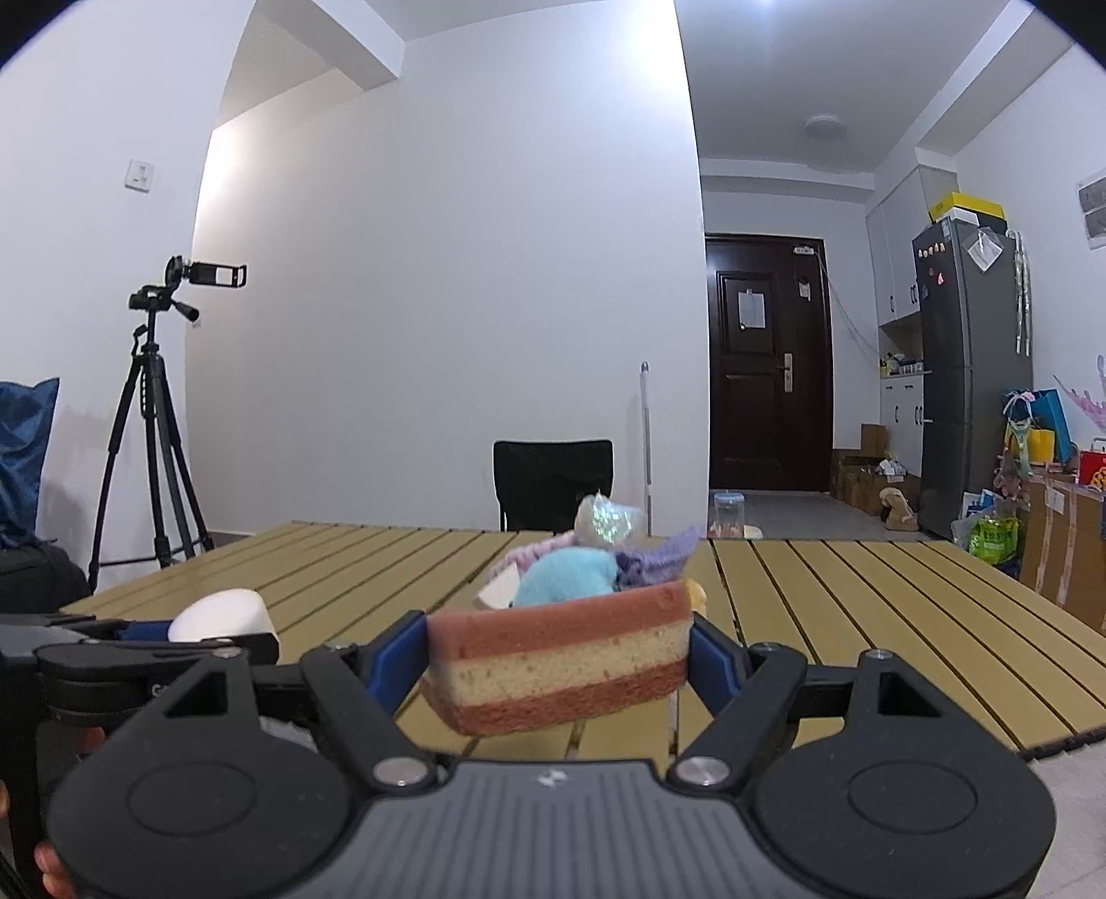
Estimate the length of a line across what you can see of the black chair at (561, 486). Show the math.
Actual size ≈ 35.2 cm
Opposite edges: (495, 487), (611, 486)
Size in pixels = √((611 - 495)² + (487 - 486)²) = 116 px
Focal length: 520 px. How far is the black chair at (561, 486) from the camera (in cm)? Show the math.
Distance from the camera = focal length × actual size / size in pixels = 520 × 35.2 / 116 = 157.8 cm
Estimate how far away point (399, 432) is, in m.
2.140
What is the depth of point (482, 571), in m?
0.647
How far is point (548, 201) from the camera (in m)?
1.842
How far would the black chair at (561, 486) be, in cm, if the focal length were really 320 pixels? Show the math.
Distance from the camera = focal length × actual size / size in pixels = 320 × 35.2 / 116 = 97.1 cm
